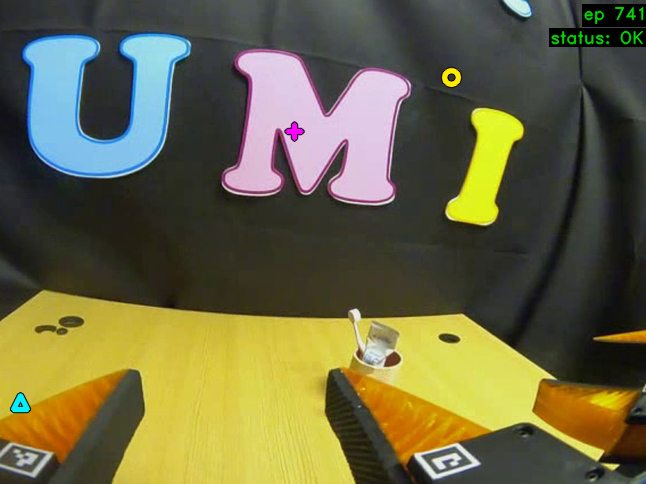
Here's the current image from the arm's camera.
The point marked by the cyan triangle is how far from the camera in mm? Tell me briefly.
Depth: 327mm.
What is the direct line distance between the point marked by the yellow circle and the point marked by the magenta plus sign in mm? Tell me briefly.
About 385mm apart.
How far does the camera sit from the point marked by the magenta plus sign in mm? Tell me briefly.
I'd say 647mm.
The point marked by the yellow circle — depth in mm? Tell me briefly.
The depth is 692mm.
